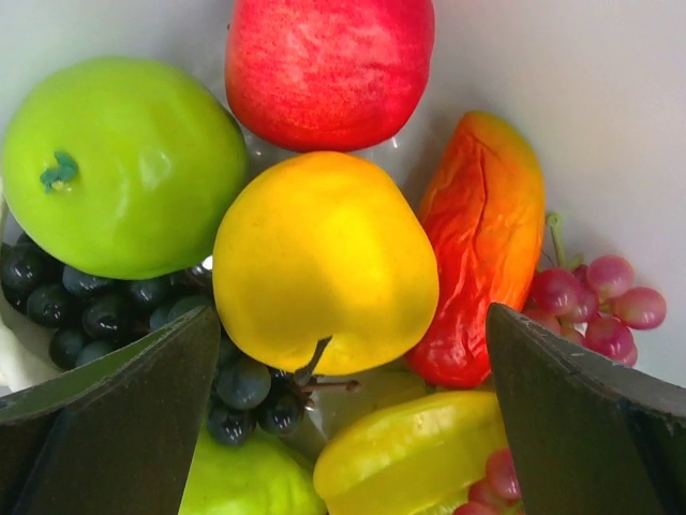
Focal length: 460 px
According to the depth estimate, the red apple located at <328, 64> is 14.1 cm from the camera.
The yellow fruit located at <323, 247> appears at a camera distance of 13.4 cm.
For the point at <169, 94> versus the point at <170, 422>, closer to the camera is the point at <170, 422>.
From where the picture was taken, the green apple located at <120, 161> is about 13.9 cm away.
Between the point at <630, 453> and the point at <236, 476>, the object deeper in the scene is the point at <236, 476>.
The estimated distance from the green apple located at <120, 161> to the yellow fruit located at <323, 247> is 6.5 cm.
